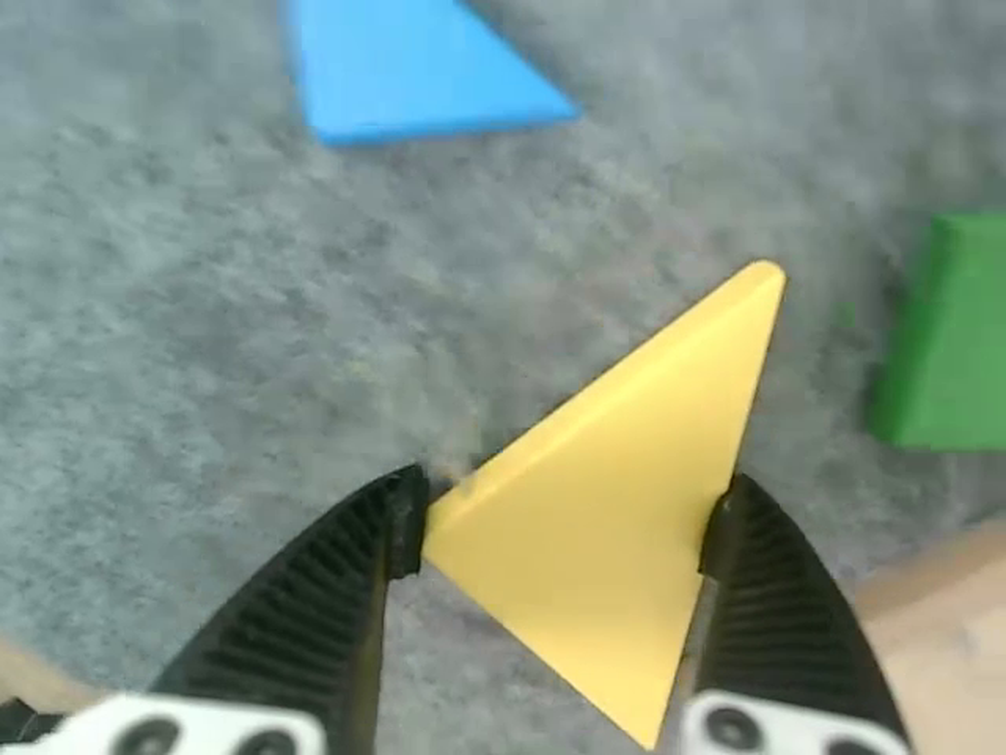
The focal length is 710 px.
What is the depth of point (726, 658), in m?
0.088
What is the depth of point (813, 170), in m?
0.110
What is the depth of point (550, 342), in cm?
12.1
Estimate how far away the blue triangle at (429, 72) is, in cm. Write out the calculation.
Actual size: about 3.3 cm
Opposite edges: (296, 72), (539, 72)
Size in pixels = 539 - 296 = 243 px
Distance = focal length * actual size / size in pixels = 710 * 3.3 / 243 = 9.6 cm
